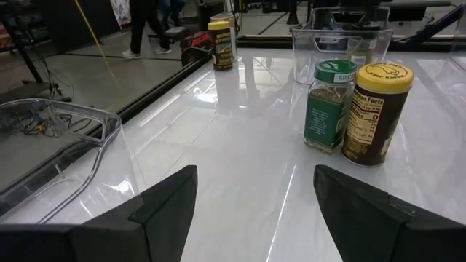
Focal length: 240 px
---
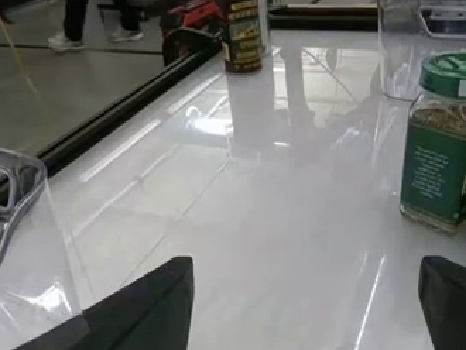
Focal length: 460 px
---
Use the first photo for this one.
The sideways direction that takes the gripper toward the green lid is right.
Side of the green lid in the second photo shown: right.
